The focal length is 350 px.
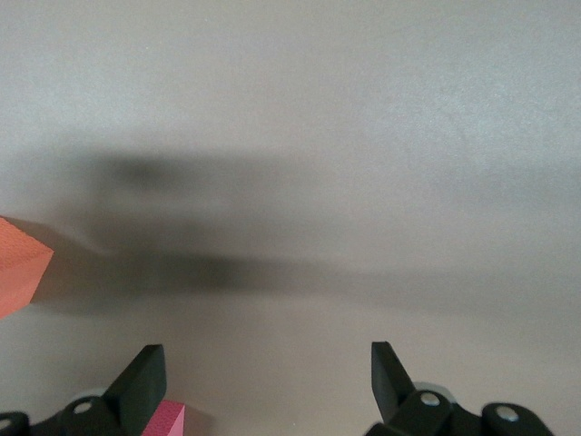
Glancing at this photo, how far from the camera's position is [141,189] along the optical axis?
289 mm

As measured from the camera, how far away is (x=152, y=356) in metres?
0.135

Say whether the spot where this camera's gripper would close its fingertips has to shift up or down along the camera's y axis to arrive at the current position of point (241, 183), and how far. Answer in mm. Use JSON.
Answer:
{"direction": "up", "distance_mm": 89}

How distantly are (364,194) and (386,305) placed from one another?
9.5 centimetres

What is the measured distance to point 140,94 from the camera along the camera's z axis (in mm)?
273

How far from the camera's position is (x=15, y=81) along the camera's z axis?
0.280m

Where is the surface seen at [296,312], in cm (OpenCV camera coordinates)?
(0.3, 7.9, 29.9)

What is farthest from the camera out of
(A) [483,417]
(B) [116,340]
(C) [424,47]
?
(B) [116,340]

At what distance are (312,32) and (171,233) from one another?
0.632 feet

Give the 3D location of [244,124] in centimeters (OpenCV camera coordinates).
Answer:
(-3.7, -7.3, 27.0)

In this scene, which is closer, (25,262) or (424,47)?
(424,47)

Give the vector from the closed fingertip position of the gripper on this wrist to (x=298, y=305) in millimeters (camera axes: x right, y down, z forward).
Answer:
(16, 13, 134)

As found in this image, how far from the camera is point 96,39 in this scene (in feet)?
0.875

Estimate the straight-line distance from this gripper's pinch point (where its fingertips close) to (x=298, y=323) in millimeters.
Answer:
142

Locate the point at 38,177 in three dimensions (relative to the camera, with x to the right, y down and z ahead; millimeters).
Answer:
(-216, -36, 296)

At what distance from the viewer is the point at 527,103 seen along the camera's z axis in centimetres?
24.8

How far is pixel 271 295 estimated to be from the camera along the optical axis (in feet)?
0.979

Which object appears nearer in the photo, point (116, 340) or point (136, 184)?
point (136, 184)

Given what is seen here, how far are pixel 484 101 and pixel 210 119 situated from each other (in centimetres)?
20.3

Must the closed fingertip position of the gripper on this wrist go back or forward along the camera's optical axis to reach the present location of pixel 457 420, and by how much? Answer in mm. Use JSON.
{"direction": "back", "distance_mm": 65}

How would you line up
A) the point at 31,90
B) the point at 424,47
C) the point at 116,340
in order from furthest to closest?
the point at 116,340 → the point at 31,90 → the point at 424,47

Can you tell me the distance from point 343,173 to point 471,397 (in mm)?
224

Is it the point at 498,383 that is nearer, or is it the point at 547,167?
the point at 547,167

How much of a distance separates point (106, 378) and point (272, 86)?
308 millimetres

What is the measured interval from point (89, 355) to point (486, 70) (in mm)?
413

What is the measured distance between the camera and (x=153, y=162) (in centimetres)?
28.3

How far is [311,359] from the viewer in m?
0.308
